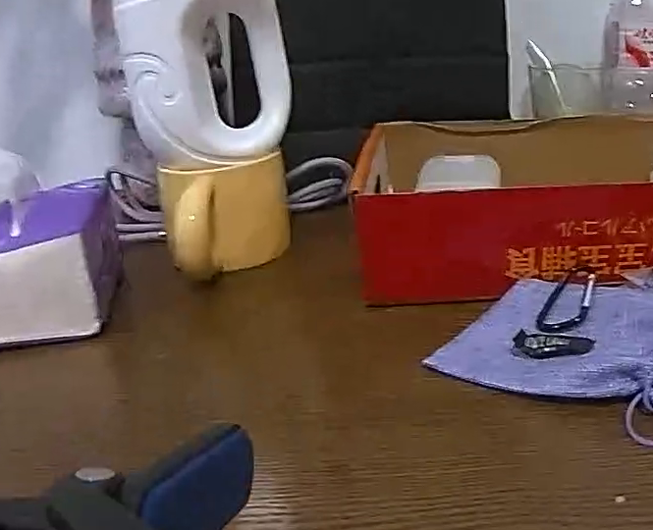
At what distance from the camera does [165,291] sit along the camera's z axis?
0.506m

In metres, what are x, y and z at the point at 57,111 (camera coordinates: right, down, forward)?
(-0.327, -0.176, 0.821)

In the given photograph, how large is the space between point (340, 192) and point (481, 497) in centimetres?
41.5

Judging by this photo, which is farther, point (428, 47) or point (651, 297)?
point (428, 47)

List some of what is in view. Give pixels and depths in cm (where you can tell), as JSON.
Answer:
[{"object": "purple knit pouch", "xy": [646, 349], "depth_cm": 31.0}, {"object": "tissue box", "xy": [34, 265], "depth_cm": 42.4}, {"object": "red cardboard box", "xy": [589, 236], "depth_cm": 40.7}, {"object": "white packet", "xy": [459, 172]}]

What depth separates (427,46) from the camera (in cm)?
62.1

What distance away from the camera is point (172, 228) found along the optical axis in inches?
20.49

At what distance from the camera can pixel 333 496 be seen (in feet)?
0.928

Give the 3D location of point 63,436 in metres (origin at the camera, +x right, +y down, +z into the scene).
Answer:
(-0.135, 0.084, 0.346)

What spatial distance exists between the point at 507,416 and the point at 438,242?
133mm

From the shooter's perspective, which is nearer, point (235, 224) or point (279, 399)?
point (279, 399)

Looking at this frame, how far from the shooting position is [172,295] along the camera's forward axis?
0.499m

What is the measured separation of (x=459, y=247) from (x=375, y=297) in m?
0.060

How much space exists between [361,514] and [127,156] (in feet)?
1.683

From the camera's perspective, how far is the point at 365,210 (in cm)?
42.1

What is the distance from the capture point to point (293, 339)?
419mm

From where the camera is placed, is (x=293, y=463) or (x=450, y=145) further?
(x=450, y=145)

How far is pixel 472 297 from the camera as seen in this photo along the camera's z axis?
434 mm
